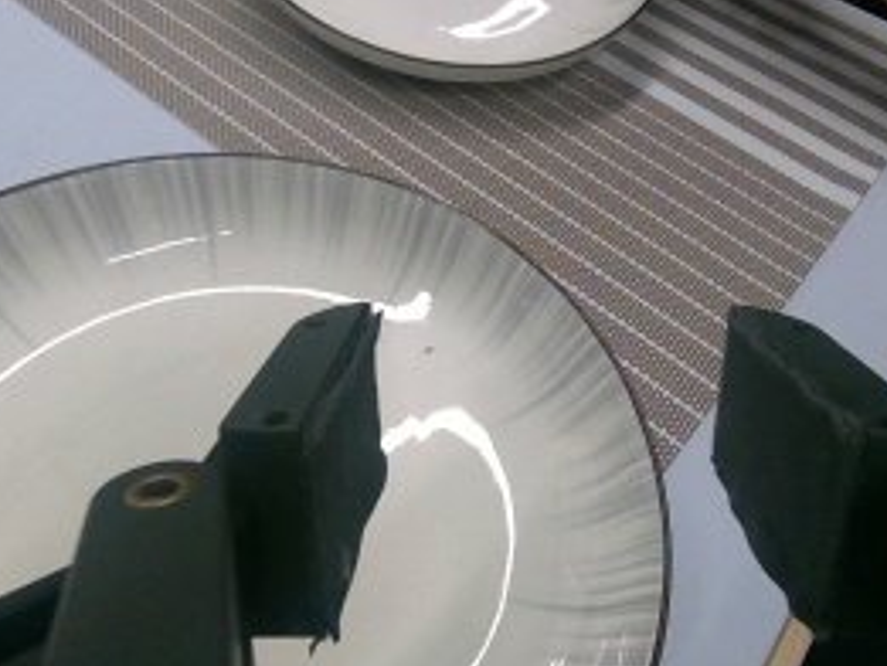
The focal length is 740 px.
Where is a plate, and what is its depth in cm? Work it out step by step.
Location: (463, 25)
Opposite edges: (300, 23), (627, 23)
Size in pixels = 627 - 300 = 327 px
Physical size ≈ 12.3 cm
Distance = focal length × physical size / size in pixels = 740 × 12.3 / 327 = 27.8 cm
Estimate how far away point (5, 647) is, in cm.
6.7
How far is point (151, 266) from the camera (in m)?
0.190
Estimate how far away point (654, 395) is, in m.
0.218
